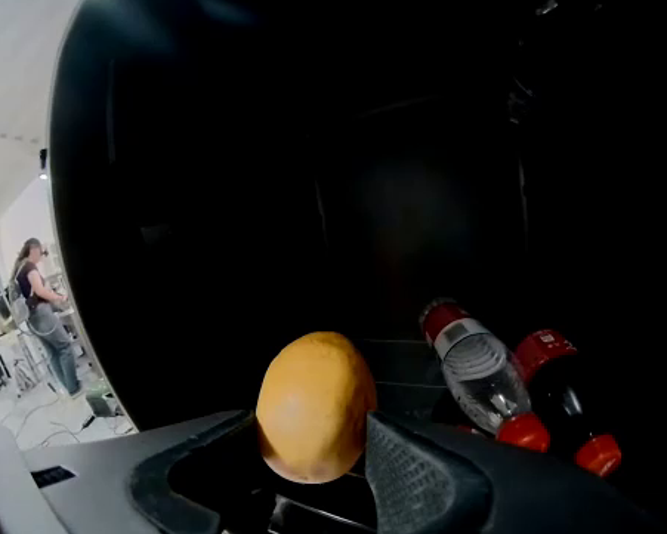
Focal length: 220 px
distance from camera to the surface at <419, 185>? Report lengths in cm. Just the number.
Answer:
29.5
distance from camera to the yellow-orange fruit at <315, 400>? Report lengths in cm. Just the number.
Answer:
8.6
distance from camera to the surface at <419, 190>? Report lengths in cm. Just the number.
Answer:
29.6
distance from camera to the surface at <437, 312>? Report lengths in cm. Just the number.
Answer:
27.5
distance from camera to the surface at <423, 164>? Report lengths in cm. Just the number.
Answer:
28.6
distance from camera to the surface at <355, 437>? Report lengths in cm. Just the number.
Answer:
8.6
